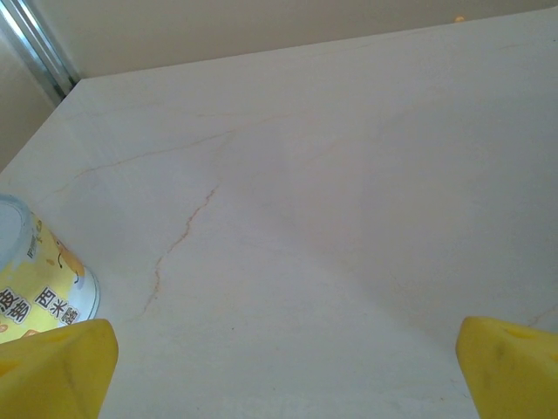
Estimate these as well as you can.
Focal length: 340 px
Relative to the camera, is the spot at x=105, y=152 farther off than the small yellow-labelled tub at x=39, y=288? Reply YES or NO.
YES
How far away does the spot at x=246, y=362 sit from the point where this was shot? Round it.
16 cm
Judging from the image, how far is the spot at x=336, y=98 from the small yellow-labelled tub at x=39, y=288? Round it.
25 cm
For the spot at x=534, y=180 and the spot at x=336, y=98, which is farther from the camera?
the spot at x=336, y=98
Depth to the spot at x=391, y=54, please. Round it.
34 cm
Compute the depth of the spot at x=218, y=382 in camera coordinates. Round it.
15 cm
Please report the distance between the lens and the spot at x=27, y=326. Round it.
15 cm
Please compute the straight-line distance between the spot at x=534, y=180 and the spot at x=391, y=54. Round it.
20 cm
